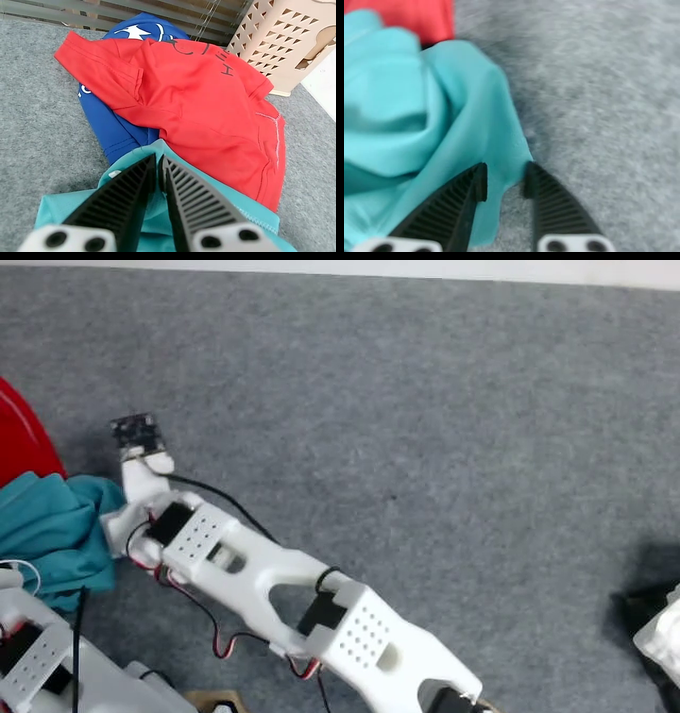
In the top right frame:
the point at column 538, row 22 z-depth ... 13.9 centimetres
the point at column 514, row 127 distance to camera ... 11.9 centimetres
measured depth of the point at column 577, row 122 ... 12.6 centimetres
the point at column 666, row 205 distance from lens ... 10.9 centimetres
